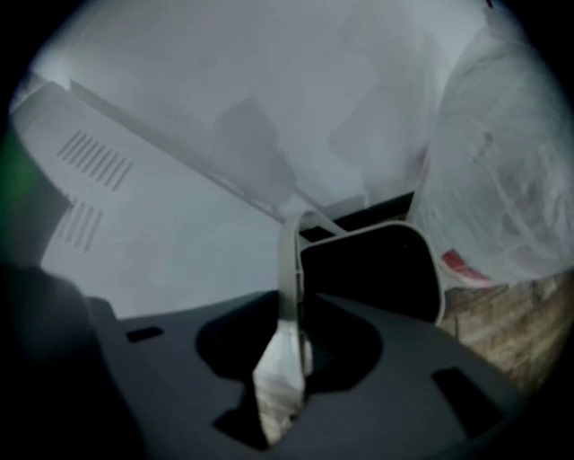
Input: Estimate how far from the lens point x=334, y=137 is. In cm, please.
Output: It's 16.4 cm away.
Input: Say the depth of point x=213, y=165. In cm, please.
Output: Approximately 20.2 cm.
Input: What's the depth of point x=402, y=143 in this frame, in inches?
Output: I'd estimate 6.1 in.
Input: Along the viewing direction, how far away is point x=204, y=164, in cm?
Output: It's about 19.7 cm away.
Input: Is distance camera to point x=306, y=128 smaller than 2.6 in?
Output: no
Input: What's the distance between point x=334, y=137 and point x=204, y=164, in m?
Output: The distance is about 0.210 m.
